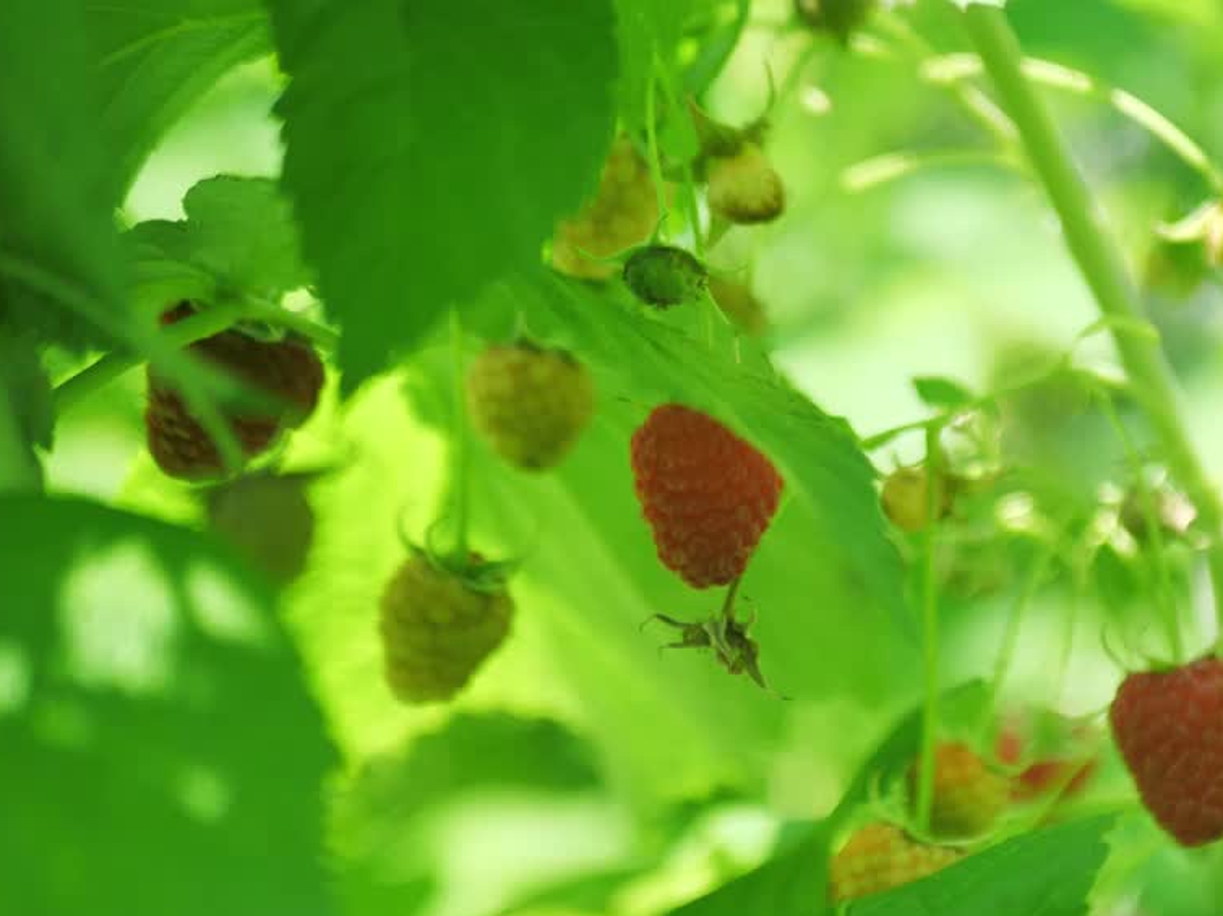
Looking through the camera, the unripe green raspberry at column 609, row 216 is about 28cm away.
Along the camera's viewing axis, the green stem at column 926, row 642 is 29cm out.
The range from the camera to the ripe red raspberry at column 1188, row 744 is 30cm.
